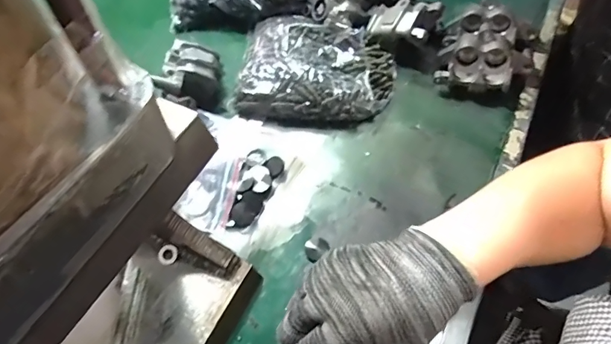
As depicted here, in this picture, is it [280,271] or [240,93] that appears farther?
[240,93]

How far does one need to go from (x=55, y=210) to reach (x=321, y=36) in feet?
1.519

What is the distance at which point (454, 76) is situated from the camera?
521 millimetres

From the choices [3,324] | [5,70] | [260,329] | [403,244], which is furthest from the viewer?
[260,329]

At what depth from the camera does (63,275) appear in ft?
0.548

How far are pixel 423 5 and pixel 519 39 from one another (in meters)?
0.139

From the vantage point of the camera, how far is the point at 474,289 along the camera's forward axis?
0.269m

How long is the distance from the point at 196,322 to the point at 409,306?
19.8 centimetres

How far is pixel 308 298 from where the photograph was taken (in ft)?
0.876

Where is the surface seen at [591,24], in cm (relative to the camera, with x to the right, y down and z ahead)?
(35.6, -18.3, 53.4)

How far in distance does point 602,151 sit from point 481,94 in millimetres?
190

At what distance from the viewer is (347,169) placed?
0.474 meters

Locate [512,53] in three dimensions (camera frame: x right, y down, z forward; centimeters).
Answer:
(25.1, -14.4, 51.9)

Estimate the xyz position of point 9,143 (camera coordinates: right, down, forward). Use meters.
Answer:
(-0.092, -0.009, 0.131)

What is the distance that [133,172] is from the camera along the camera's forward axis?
0.183 meters

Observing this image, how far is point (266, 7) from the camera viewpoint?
1.973 ft

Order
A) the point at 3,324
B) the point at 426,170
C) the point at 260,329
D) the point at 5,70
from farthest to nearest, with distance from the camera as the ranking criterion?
the point at 426,170 > the point at 260,329 > the point at 3,324 > the point at 5,70

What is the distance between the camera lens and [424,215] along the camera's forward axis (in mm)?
442

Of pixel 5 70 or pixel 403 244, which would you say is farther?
pixel 403 244

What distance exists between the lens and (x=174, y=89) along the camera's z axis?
497mm

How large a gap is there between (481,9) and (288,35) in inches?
10.10

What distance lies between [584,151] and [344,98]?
0.244 meters

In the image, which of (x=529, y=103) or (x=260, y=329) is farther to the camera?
(x=529, y=103)
